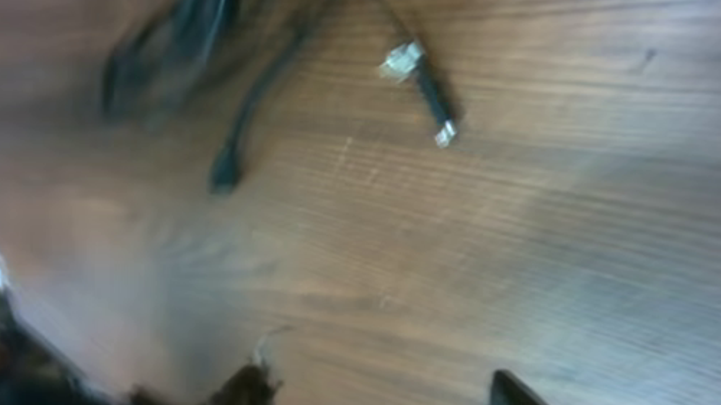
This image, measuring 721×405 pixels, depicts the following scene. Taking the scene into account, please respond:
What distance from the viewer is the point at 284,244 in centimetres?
27.7

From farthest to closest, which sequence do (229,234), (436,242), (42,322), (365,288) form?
(42,322), (229,234), (365,288), (436,242)

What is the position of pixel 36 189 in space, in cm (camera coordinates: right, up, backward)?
(-35.7, 1.4, -53.6)

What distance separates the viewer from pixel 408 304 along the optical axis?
0.226 meters

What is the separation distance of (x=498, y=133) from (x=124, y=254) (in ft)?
1.207

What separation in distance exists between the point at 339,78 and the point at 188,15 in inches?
4.82

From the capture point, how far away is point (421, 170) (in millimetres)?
204

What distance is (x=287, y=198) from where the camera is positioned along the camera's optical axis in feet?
0.872

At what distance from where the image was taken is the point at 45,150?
1.592ft

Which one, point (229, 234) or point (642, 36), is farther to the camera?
point (229, 234)

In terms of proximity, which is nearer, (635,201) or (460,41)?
(635,201)

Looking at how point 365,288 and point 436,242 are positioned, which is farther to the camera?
point 365,288

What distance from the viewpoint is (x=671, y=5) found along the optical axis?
0.441ft

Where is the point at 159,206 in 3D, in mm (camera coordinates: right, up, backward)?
(-152, -4, -363)

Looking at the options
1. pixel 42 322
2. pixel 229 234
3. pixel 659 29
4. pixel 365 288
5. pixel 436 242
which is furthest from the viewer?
pixel 42 322

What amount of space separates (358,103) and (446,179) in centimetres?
5.6

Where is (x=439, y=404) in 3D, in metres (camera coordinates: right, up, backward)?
(0.040, -0.101, -0.229)

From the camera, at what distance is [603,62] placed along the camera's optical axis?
0.149 metres

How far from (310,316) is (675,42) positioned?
8.70 inches

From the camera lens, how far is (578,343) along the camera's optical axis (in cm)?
17.5

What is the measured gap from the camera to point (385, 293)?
23.5 cm

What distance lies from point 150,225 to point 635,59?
13.80 inches

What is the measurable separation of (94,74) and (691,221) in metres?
0.405
